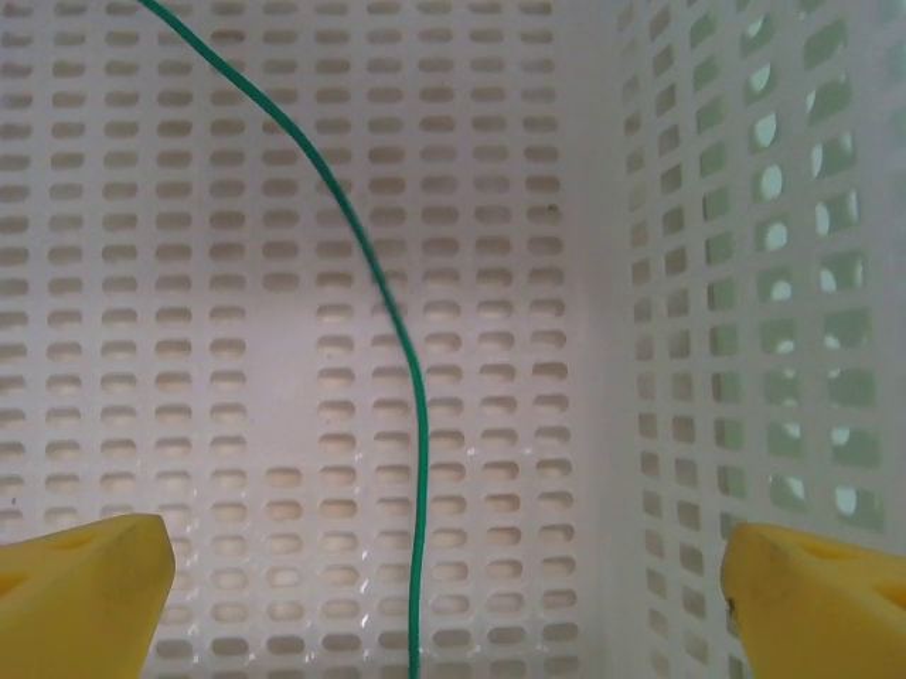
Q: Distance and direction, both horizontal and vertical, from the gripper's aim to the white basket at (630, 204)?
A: right: 5.2 centimetres, up: 3.8 centimetres
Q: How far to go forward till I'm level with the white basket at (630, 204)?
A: 9.1 centimetres
